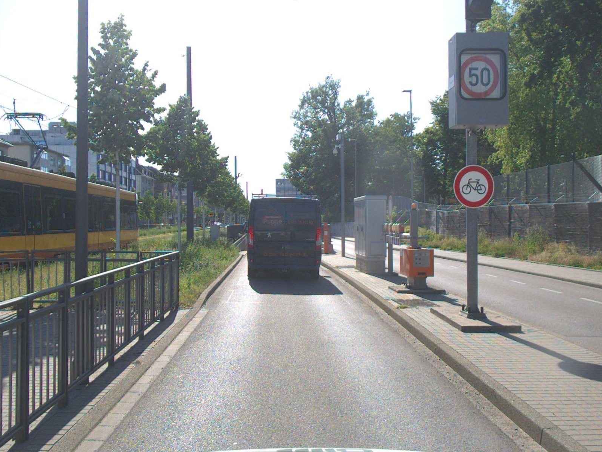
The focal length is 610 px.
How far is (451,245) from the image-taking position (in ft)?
112

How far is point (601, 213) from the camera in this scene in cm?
2175

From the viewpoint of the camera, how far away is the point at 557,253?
22603 mm

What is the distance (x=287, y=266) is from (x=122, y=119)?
538cm

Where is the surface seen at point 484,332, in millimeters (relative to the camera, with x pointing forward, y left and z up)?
(7996, -2402, -1326)

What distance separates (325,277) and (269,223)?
7.65 ft

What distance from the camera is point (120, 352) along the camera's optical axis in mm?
6737

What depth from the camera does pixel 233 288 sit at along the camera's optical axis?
1364 cm

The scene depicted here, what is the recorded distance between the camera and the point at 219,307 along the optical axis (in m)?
10.5

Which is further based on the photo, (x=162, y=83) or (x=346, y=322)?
(x=162, y=83)

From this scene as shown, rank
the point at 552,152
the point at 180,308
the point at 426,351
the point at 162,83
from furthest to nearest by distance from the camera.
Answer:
the point at 552,152 > the point at 162,83 > the point at 180,308 > the point at 426,351

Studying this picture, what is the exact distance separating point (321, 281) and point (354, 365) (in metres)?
9.04

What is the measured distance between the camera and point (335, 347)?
24.1 feet

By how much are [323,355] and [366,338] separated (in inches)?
47.1

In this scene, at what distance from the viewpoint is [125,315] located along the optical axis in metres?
6.74

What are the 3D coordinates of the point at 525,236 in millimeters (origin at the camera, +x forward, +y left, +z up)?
(27047, -9949, -432)

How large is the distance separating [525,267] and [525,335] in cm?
1369

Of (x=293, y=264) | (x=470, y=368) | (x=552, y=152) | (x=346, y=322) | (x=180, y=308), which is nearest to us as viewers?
(x=470, y=368)

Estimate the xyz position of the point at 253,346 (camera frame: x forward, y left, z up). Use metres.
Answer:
(7.30, 0.58, -1.38)

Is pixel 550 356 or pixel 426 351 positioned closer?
pixel 550 356

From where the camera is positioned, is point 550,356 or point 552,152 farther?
point 552,152

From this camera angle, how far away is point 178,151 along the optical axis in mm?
23059

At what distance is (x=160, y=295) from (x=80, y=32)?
4.19 meters
